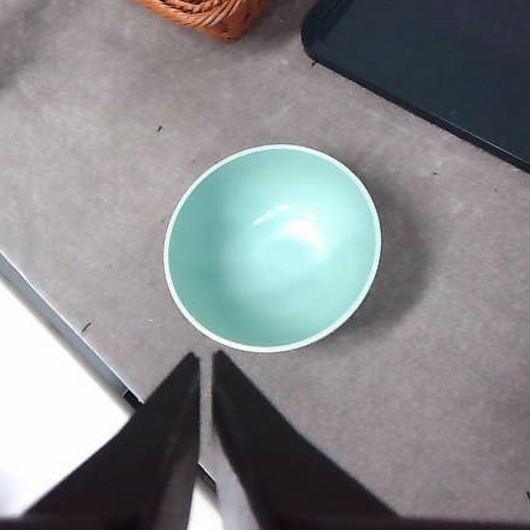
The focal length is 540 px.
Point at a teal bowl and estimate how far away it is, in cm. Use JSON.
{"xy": [274, 248], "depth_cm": 35.4}
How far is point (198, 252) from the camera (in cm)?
34.8
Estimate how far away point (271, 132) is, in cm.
38.3
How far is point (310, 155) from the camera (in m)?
0.324
